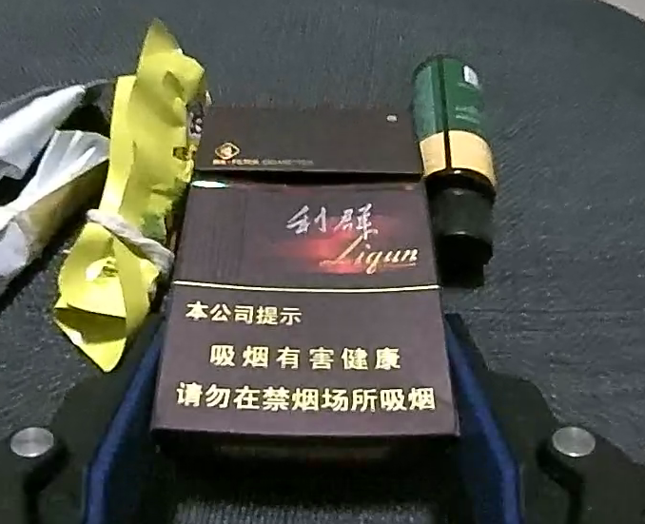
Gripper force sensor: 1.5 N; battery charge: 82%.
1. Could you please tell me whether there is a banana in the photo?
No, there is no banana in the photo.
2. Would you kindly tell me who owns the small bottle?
I'm sorry, but I can't tell from the photo who owns the bottle.
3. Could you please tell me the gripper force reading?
It is 1.5 N.
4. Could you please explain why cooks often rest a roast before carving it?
Resting a roast helps it keep more of its juices when it is carved.
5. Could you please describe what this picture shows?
A dark cigarette box with Chinese writing sits on a dark surface between the gripper's jaws, with a crumpled yellow wrapper and a white one to its left and a small green bottle with a black cap to its right.
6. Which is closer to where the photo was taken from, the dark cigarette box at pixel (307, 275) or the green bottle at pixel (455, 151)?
The dark cigarette box.
